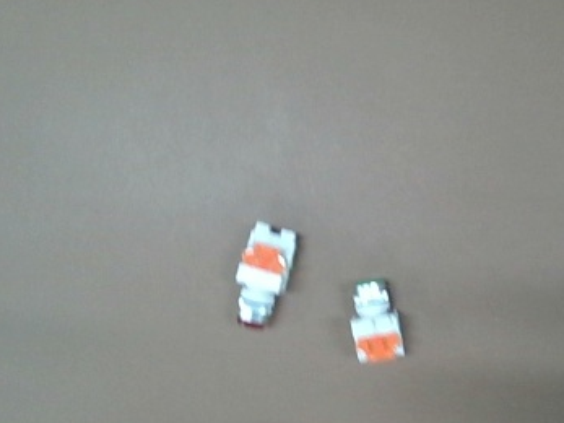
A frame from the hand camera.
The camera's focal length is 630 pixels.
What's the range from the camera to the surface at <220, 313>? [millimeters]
543 mm
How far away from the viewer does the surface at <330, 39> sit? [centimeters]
53 cm
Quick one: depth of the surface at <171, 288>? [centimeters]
55 cm
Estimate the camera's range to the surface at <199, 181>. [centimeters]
55 cm
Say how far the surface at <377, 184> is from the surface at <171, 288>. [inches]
8 in
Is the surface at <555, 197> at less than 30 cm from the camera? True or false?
False
